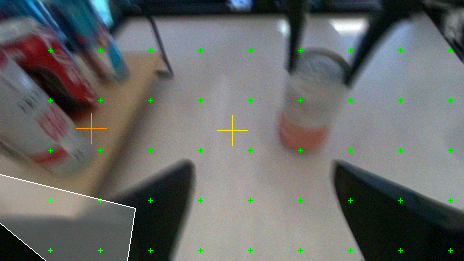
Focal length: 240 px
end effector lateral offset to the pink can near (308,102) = Right 0.065 m.
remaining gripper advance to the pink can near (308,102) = 0.139 m.
